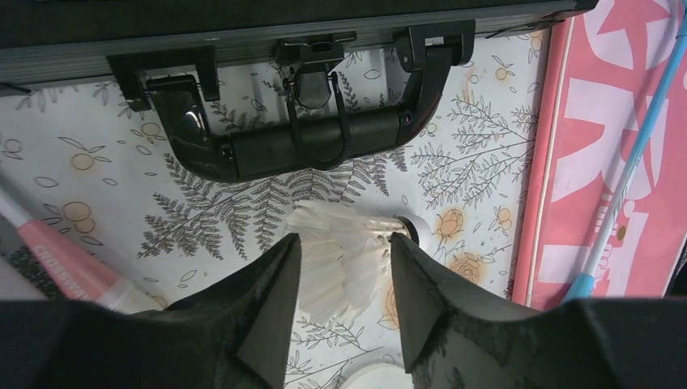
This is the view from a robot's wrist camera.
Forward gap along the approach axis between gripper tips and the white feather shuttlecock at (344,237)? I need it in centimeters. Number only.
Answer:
2.3
